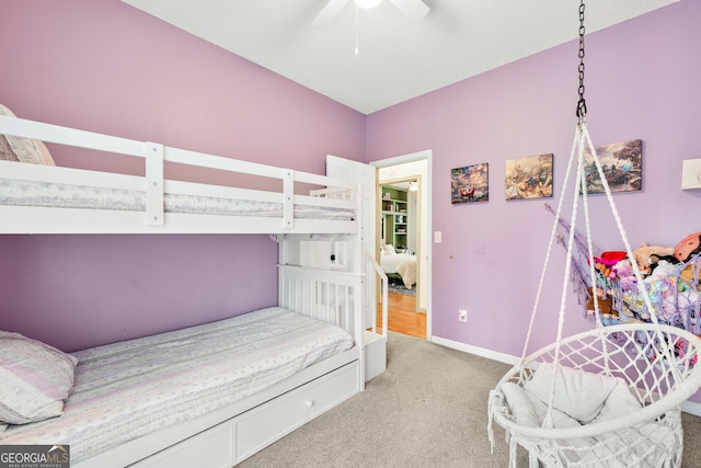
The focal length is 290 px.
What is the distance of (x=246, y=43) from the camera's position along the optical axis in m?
2.31

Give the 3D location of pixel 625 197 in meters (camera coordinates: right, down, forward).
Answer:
(1.96, -0.26, 2.04)

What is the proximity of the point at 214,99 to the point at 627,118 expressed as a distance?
122 inches

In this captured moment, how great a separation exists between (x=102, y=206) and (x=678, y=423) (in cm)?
227

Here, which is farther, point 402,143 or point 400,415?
point 402,143

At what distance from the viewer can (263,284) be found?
2619 mm

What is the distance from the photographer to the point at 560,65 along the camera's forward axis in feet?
7.57

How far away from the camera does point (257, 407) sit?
155 centimetres

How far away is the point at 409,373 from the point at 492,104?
8.27 feet

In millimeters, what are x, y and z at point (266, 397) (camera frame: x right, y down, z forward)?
(-464, 904, 1586)

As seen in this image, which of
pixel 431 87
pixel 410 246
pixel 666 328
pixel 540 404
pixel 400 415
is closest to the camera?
pixel 666 328

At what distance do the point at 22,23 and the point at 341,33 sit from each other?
188 centimetres

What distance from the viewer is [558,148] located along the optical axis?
2320 mm

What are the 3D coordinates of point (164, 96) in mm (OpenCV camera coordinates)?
(-1348, -994, 2078)

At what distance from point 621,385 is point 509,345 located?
1.21 meters

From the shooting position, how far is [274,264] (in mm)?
2695

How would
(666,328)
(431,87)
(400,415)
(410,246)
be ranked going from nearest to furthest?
(666,328), (400,415), (431,87), (410,246)

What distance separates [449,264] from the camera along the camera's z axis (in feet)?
9.67

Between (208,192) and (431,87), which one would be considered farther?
(431,87)

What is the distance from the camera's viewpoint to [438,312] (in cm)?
304

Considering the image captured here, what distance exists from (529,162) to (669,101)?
843mm

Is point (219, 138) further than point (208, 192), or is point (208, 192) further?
point (219, 138)

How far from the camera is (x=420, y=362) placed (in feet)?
8.62
